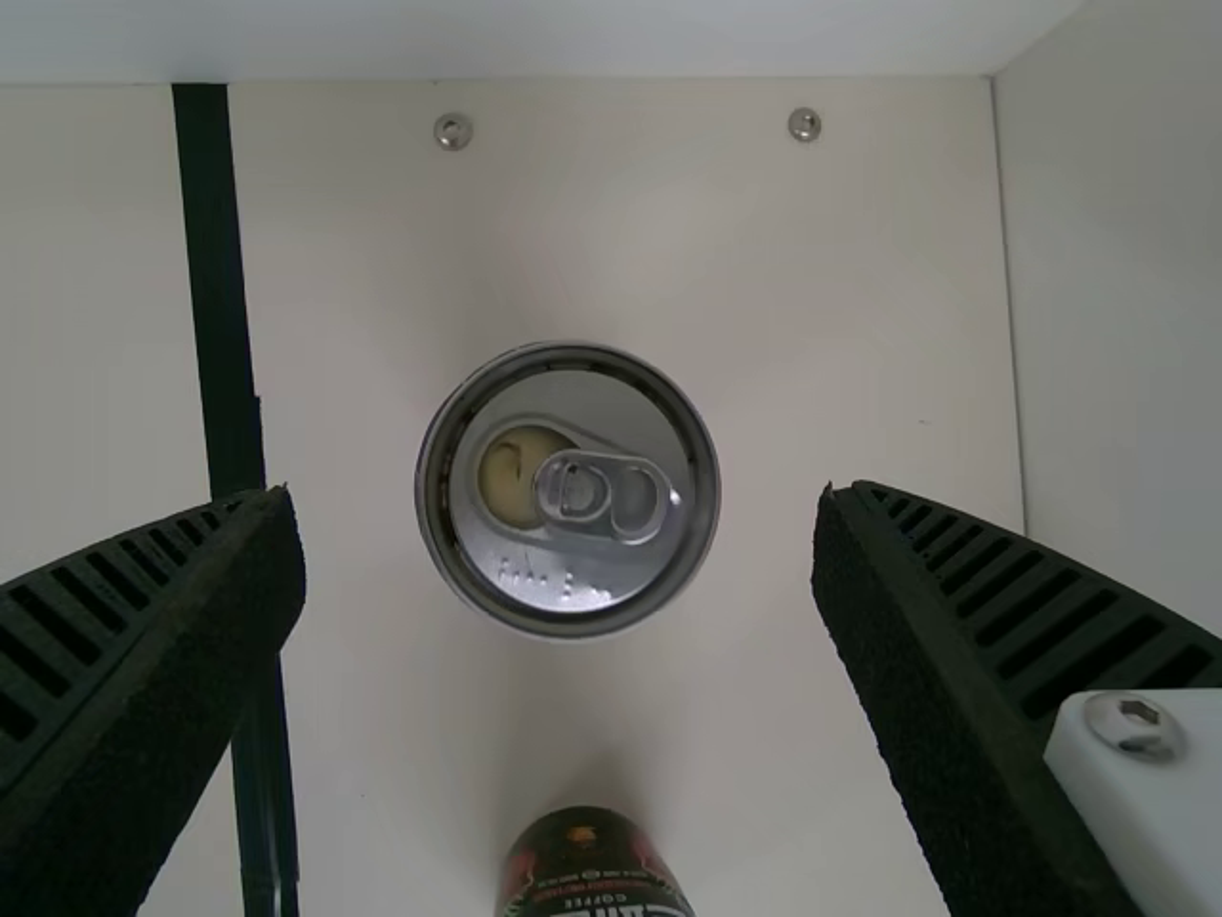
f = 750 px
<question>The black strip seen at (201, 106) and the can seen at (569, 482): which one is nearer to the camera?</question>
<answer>The can</answer>
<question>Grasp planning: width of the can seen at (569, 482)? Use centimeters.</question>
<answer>6 cm</answer>
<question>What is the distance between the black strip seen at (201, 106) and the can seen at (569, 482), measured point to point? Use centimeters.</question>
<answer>23 cm</answer>
